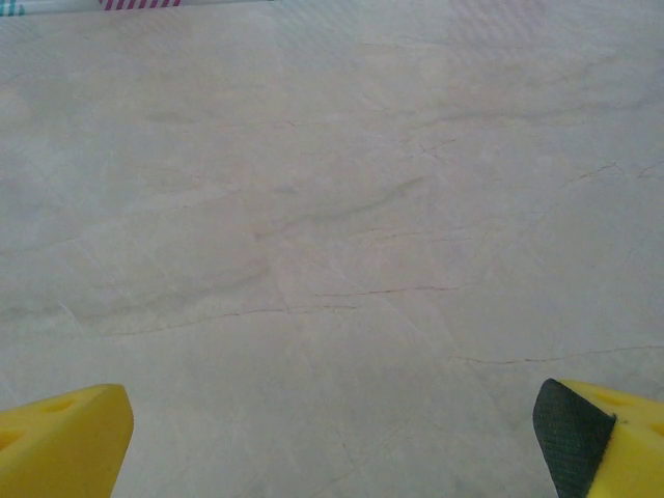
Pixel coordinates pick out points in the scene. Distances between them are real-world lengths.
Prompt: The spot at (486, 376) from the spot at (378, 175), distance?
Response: The distance is about 0.118 meters.

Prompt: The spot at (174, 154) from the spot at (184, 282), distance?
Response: The distance is about 0.101 meters.

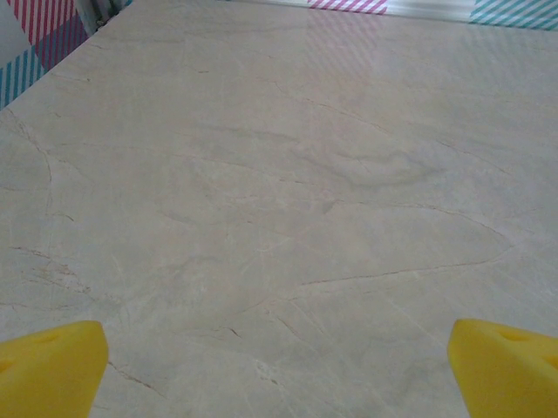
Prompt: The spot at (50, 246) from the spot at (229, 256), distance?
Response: The distance is about 0.097 meters.

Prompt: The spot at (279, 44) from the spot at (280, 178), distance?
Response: The distance is about 0.178 meters.

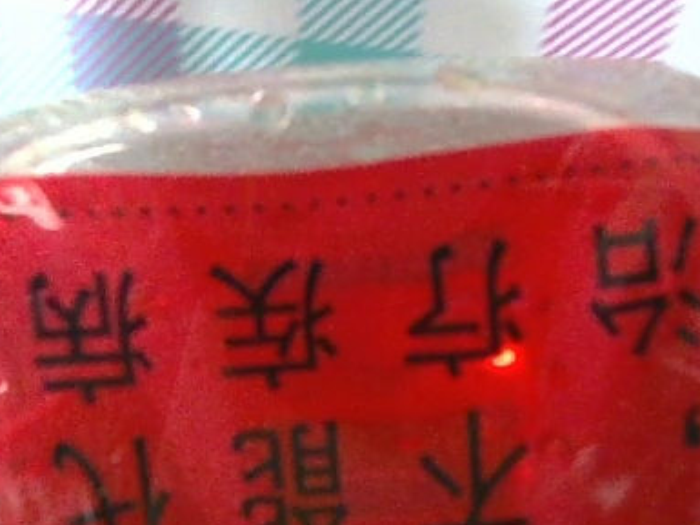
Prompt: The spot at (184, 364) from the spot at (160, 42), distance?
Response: The distance is about 0.529 meters.

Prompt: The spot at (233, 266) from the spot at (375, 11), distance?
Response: The distance is about 0.492 meters.

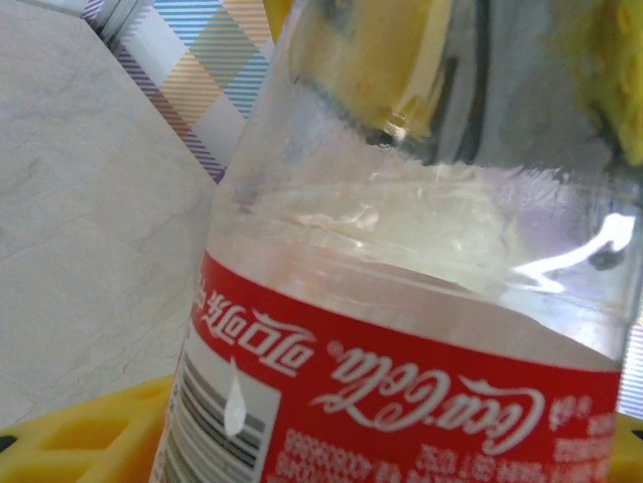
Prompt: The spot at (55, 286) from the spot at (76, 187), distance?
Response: The distance is about 0.122 meters.

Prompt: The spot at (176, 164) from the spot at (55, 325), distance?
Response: The distance is about 0.301 meters.

